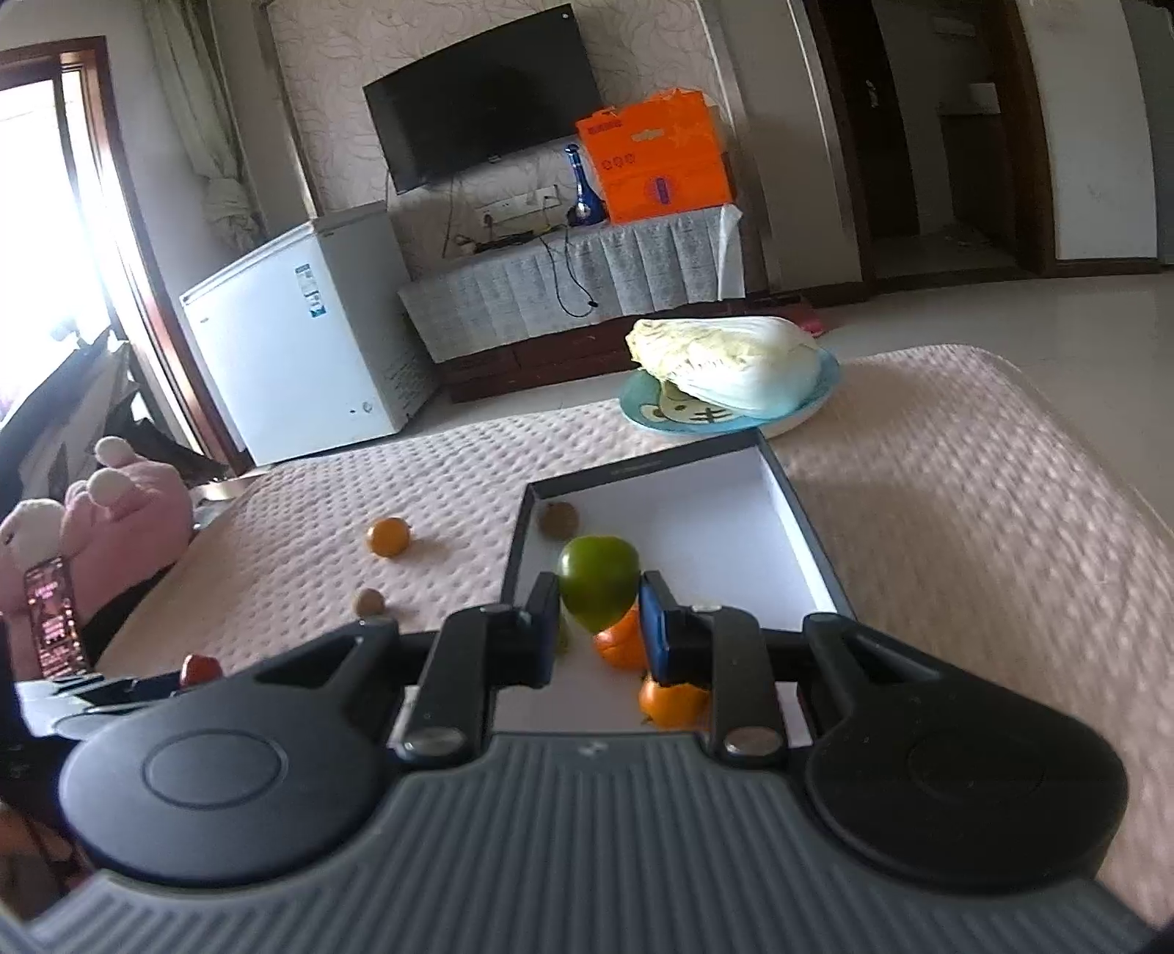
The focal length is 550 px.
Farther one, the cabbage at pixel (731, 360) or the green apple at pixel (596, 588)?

the cabbage

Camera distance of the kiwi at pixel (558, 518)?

391 millimeters

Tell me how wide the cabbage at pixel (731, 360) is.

75 millimeters

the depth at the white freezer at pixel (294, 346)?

1776 millimeters

